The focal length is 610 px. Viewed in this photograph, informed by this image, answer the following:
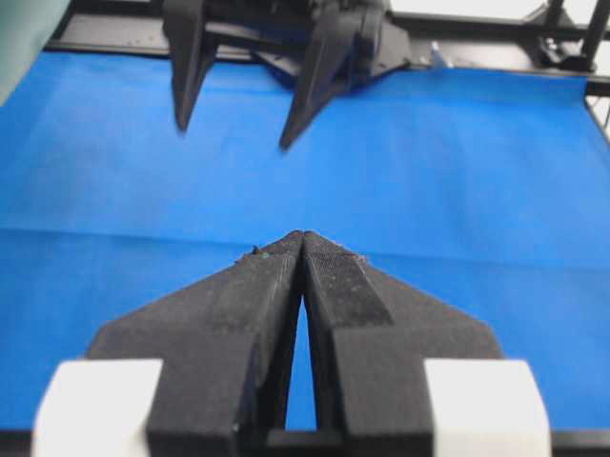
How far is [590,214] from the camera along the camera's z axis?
59.7 centimetres

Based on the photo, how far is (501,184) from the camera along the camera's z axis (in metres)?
0.63

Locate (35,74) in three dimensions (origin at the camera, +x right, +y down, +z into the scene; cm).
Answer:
(-33.7, -19.6, 78.8)

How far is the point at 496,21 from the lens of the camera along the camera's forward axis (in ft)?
3.01

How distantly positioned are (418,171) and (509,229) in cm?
11.7

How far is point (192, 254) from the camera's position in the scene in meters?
0.53

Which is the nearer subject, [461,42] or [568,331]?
[568,331]

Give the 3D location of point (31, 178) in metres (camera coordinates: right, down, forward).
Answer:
(-0.262, -0.046, 0.606)

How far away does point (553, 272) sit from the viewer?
52.9 cm

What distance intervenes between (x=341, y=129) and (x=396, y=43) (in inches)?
8.03

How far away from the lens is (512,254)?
54.6 cm

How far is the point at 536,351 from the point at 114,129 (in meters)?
0.49

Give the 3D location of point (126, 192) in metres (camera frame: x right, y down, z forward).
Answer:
(-0.164, -0.031, 0.594)

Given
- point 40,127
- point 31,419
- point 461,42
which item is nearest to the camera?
point 31,419

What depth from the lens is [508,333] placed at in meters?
0.47

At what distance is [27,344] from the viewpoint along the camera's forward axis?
1.451 feet

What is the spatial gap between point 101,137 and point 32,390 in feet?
1.11

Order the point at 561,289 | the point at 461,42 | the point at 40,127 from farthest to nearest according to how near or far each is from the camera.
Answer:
the point at 461,42 → the point at 40,127 → the point at 561,289

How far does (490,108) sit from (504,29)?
22.6cm

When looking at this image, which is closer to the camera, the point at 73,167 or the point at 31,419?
the point at 31,419

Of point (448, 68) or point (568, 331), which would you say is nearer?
point (568, 331)

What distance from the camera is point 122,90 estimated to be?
0.76 meters

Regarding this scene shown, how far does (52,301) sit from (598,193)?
0.54 m
